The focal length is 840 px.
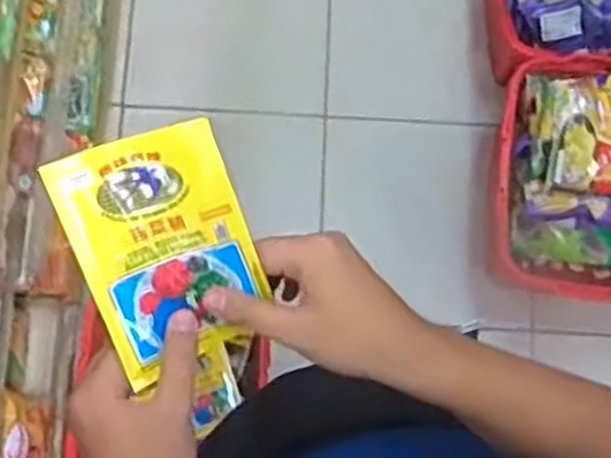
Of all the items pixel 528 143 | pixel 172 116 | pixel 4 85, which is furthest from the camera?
pixel 172 116

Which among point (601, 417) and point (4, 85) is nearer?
point (601, 417)

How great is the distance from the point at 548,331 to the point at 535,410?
1.243 m

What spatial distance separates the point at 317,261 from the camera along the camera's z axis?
1.545 ft

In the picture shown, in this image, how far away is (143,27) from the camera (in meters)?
1.715

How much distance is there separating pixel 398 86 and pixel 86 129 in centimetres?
66.5

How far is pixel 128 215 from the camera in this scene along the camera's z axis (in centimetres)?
47.1

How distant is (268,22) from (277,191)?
1.204ft

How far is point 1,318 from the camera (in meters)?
1.182

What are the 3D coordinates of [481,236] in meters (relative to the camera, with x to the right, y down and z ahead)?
(0.335, 0.014, 1.626)

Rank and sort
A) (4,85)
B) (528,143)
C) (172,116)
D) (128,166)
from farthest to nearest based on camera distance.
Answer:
(172,116) > (528,143) > (4,85) > (128,166)

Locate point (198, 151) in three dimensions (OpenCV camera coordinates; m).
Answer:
(-0.059, -0.043, 0.461)

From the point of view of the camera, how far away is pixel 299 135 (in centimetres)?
173.6

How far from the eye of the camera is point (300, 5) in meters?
1.832

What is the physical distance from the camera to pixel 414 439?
0.581m

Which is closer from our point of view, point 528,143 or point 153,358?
point 153,358

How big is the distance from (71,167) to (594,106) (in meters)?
1.117

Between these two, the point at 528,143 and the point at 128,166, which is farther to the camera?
the point at 528,143

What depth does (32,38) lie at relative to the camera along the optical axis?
4.215ft

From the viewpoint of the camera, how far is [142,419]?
0.463 meters

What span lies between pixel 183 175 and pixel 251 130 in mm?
1271

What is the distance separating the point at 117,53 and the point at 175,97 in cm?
16.5

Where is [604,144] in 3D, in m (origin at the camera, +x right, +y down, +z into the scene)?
(0.480, -0.136, 1.377)
